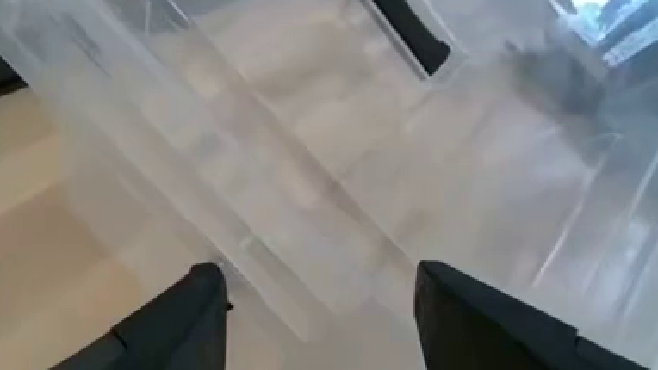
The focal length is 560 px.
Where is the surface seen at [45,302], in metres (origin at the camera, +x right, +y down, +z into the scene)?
(-0.115, 0.048, 0.213)

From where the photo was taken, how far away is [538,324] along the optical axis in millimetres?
79

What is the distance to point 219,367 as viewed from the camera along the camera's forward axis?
9.2cm

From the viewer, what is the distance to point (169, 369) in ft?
0.208

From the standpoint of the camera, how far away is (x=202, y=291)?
0.279ft

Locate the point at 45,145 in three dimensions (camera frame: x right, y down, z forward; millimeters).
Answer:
(-135, -19, 250)

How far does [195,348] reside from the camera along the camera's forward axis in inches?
2.95

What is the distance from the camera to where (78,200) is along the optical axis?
245 millimetres

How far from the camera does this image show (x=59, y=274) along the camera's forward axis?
0.730 ft

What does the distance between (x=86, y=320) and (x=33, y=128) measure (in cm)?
9.9

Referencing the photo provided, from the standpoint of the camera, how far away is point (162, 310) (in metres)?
0.077

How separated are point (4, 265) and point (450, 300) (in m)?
0.195

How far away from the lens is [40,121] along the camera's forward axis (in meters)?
0.255

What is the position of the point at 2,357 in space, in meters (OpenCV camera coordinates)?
(-0.122, 0.065, 0.194)
